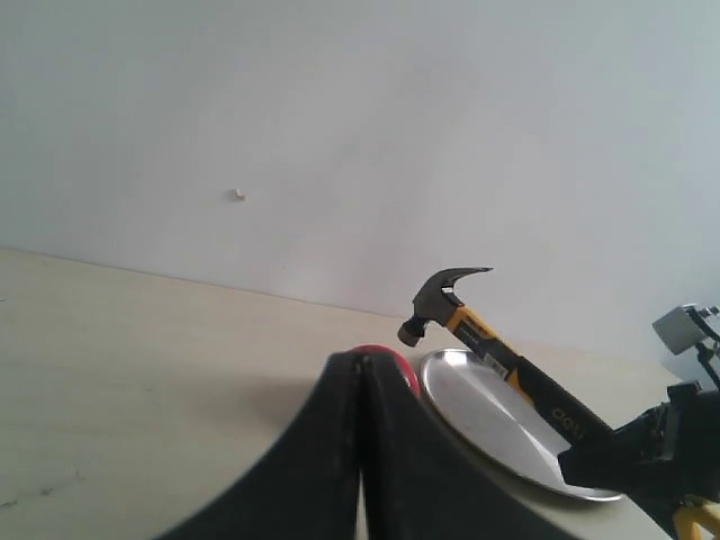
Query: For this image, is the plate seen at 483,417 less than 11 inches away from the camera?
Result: nope
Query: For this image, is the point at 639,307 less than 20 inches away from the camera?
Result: nope
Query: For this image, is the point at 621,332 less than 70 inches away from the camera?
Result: yep
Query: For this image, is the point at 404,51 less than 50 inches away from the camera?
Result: yep
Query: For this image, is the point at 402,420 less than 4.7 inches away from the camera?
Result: yep
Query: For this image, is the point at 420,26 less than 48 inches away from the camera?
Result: yep
